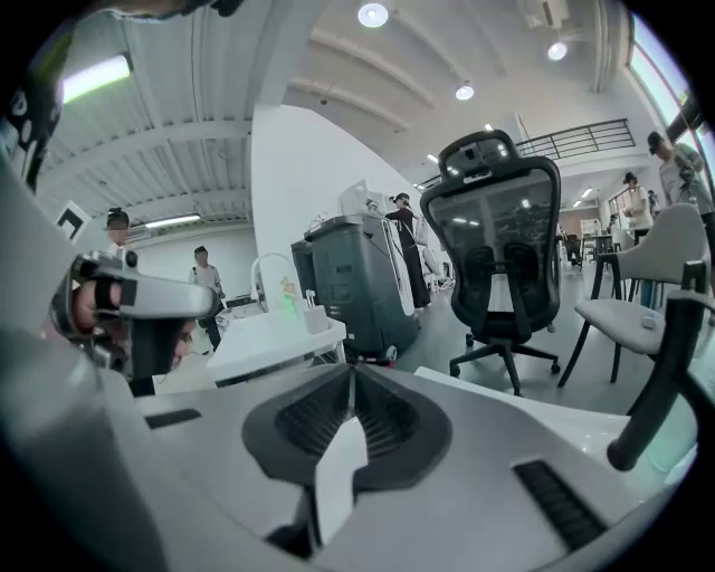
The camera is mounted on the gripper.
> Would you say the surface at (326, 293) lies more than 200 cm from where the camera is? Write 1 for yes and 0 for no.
0
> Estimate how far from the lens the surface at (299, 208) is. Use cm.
194 cm.
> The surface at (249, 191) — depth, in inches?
101 in.
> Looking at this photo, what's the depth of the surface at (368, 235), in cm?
104 cm.
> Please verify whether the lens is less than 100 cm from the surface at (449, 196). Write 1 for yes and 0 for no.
1
